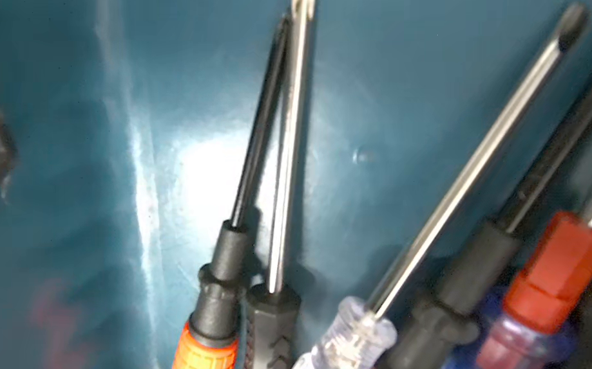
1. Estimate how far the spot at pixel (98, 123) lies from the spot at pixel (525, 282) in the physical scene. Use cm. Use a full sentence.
The vector from the spot at pixel (525, 282) to the spot at pixel (98, 123) has a length of 10.7 centimetres.
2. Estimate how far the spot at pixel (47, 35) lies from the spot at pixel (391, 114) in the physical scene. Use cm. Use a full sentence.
The vector from the spot at pixel (391, 114) to the spot at pixel (47, 35) has a length of 7.7 centimetres.
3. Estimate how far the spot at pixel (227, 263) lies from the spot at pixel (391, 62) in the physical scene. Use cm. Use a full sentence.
The vector from the spot at pixel (391, 62) to the spot at pixel (227, 263) has a length of 6.0 centimetres.
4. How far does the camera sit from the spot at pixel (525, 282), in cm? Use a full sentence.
From where the picture was taken, the spot at pixel (525, 282) is about 9.6 centimetres away.
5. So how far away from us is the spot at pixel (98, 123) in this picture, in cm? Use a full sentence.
Seen from the camera, the spot at pixel (98, 123) lies at a depth of 11.1 centimetres.
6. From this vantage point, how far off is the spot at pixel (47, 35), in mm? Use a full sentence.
From the viewpoint of this photo, the spot at pixel (47, 35) is 95 millimetres away.
